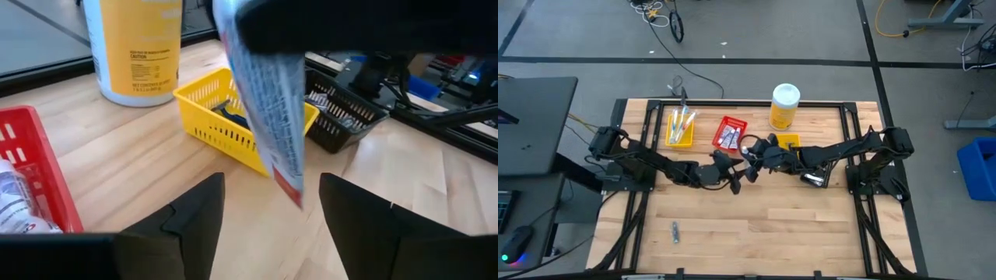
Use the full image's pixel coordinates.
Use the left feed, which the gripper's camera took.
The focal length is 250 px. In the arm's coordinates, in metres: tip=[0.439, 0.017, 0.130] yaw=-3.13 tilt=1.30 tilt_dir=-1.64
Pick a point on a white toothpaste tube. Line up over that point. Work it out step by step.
White toothpaste tube: pixel (268, 102)
Where the gripper would land: (274, 186)
Gap right in the image ≈ -0.015 m
Gap up in the image ≈ -0.003 m
Image right, in the arm's axes = (cos(yaw), sin(yaw)) = (cos(-3.13), sin(-3.13)) = (-1.000, -0.012)
Image up, in the arm's axes = (-sin(yaw), cos(yaw)) = (0.012, -1.000)
Move = gap right × image right + gap up × image up = -0.015 × (-1.000, -0.012) + (-0.003) × (0.012, -1.000) = (0.015, 0.003) m
Target = tip + move = (0.439, 0.017) + (0.015, 0.003) = (0.454, 0.020) m
Distance to move = √(0.015² + 0.003²) = 0.015 m
Lined up to begin with (within 0.02 m)? 0.015 < 0.02, so yes
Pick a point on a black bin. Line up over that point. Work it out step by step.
Black bin: pixel (342, 109)
Where the gripper would land: (274, 186)
Gap right in the image ≈ 0.169 m
Gap up in the image ≈ 0.295 m
Image right, in the arm's axes = (cos(yaw), sin(yaw)) = (cos(-3.13), sin(-3.13)) = (-1.000, -0.012)
Image up, in the arm's axes = (-sin(yaw), cos(yaw)) = (0.012, -1.000)
Move = gap right × image right + gap up × image up = 0.169 × (-1.000, -0.012) + 0.295 × (0.012, -1.000) = (-0.165, -0.297) m
Target = tip + move = (0.439, 0.017) + (-0.165, -0.297) = (0.274, -0.280) m
Distance to move = √((-0.165)² + (-0.297)²) = 0.340 m
Lined up to begin with (within 0.02 m)? 0.340 ≥ 0.02, so no
